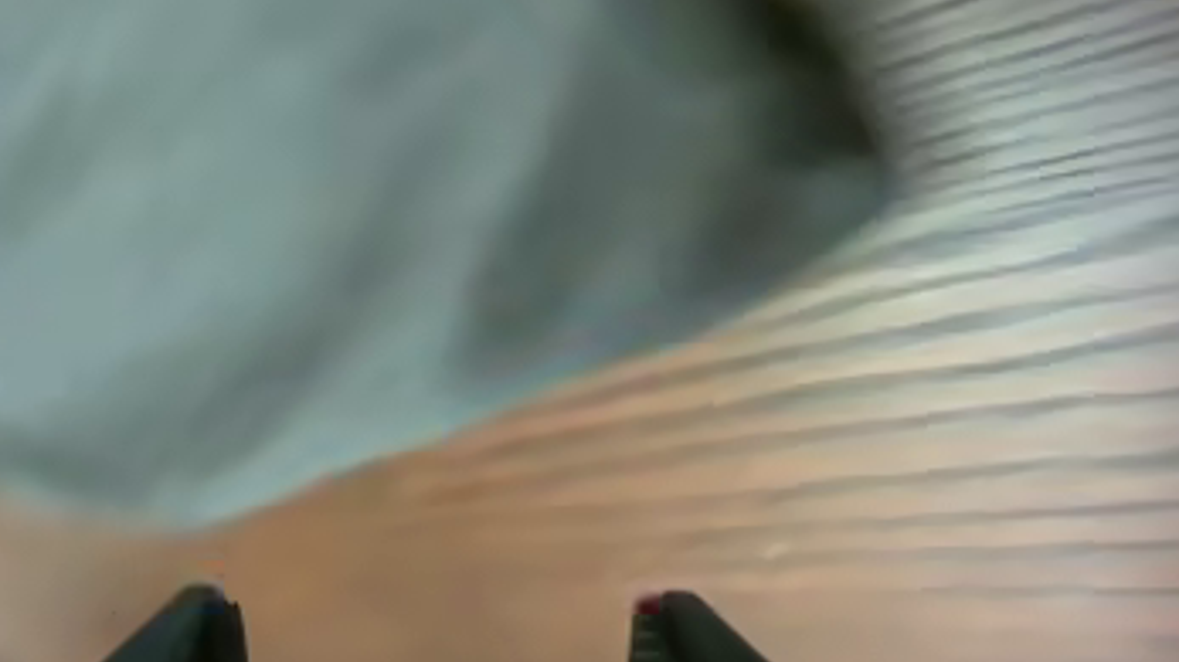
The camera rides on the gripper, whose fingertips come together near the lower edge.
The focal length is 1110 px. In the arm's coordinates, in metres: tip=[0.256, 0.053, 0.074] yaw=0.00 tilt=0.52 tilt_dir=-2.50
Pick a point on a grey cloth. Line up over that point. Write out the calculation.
Grey cloth: at (59, 49)
Going straight down, the gripper lands at: (688, 125)
Gap right in the picture ≈ -0.113 m
Gap up in the picture ≈ -0.017 m (as if seen from straight overhead; perspective puts the point's pixel above the landing spot)
Picture right, in the arm's axes = (cos(yaw), sin(yaw)) = (cos(0.00), sin(0.00)) = (1.000, 0.000)
Picture up, in the arm's axes = (-sin(yaw), cos(yaw)) = (0.000, 1.000)
Move = gap right × picture right + gap up × picture up = -0.113 × (1.000, 0.000) + (-0.017) × (0.000, 1.000) = (-0.113, -0.017) m
New position = tip + move = (0.256, 0.053) + (-0.113, -0.017) = (0.143, 0.036) m
Distance to move = √((-0.113)² + (-0.017)²) = 0.114 m
Lined up to begin with (within 0.02 m)? 0.114 ≥ 0.02, so no
